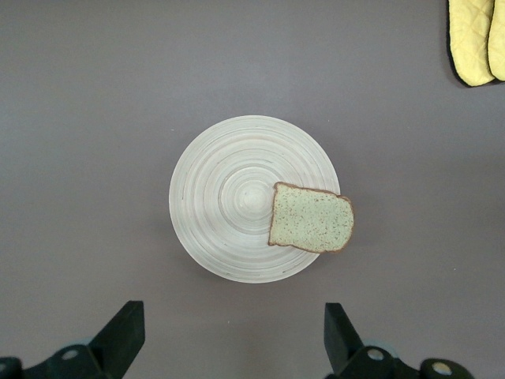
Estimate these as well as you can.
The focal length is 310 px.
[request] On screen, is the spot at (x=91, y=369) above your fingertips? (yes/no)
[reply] no
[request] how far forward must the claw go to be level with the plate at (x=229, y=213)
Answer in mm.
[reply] 402 mm
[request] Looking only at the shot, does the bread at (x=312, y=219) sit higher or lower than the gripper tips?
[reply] higher
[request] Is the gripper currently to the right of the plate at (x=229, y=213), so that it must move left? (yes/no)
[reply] yes
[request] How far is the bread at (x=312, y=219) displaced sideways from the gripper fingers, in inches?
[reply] right by 4.3 in
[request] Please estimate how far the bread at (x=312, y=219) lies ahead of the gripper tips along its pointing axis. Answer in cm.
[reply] 36.3 cm
